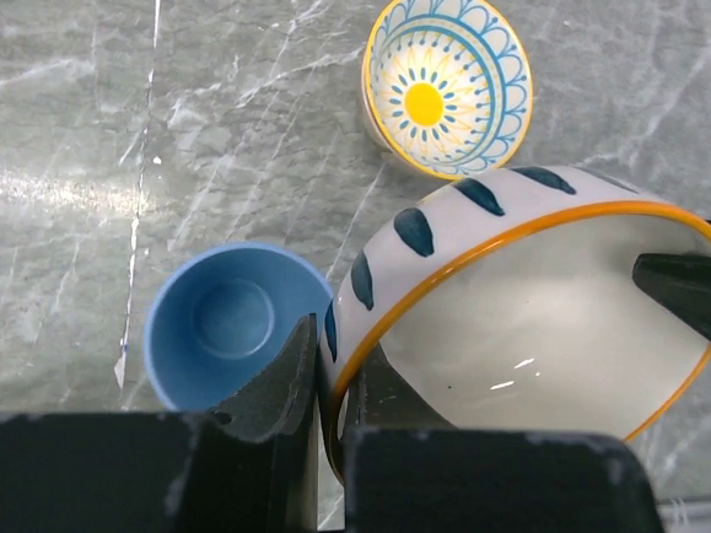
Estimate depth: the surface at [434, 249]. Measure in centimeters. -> 9.8 centimeters.
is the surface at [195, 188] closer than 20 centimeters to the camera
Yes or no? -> No.
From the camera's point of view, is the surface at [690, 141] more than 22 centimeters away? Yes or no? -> Yes.
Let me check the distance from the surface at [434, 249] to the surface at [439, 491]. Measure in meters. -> 0.071 meters.
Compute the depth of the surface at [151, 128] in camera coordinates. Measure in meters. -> 0.322 meters.
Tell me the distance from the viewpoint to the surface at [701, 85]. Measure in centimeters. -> 47.9 centimeters.
